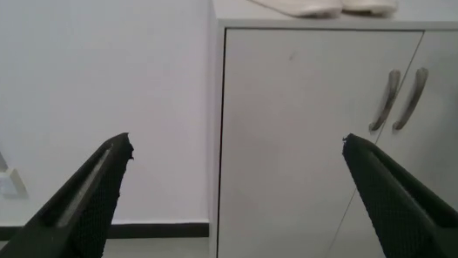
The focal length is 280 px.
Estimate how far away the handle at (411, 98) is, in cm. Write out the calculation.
Actual span: about 10.2 cm
Edges: (398, 130), (425, 68)
Apparent span = sqrt((425 - 398)^2 + (130 - 68)^2) = 68 px
Depth = focal length * actual span / apparent span = 280 * 10.2 / 68 = 42.0 cm
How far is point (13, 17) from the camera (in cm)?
62.0
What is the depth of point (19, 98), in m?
0.72
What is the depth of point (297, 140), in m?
0.48
